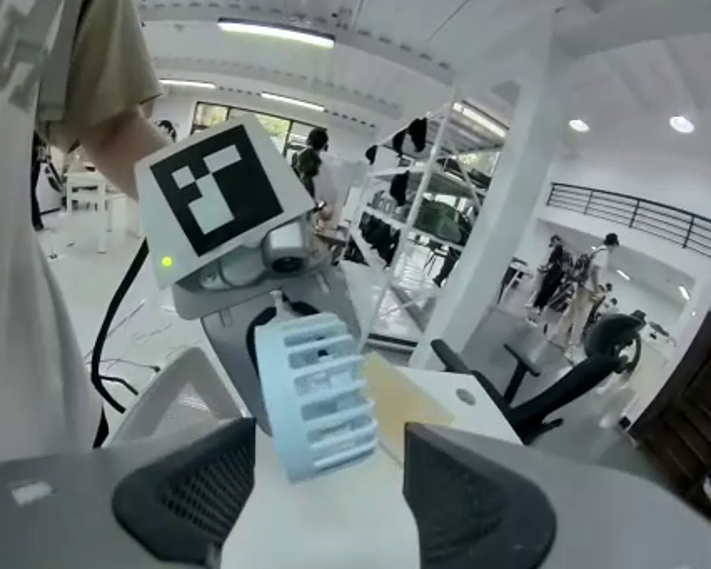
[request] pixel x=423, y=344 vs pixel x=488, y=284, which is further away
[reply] pixel x=423, y=344
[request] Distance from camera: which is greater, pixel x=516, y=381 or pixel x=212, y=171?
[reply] pixel x=516, y=381
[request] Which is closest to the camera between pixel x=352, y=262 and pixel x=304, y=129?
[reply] pixel x=352, y=262
